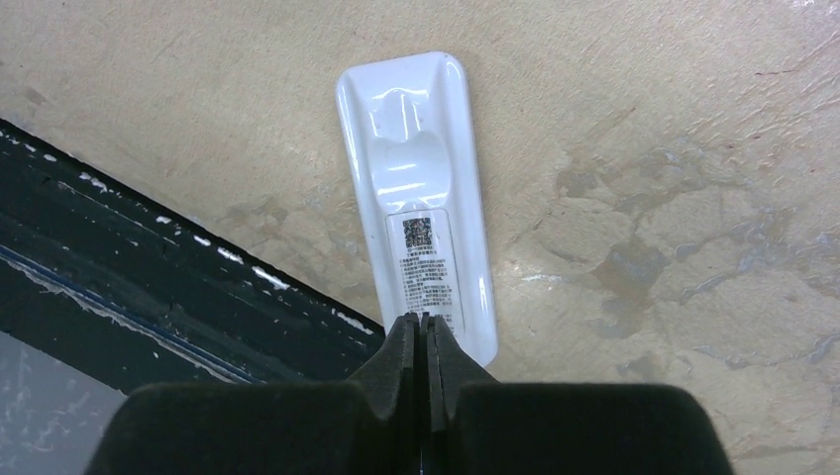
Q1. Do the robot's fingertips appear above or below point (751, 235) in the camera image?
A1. below

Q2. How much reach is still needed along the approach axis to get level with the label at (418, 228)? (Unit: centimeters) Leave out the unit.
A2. 4.0

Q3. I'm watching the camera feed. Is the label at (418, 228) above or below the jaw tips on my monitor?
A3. above

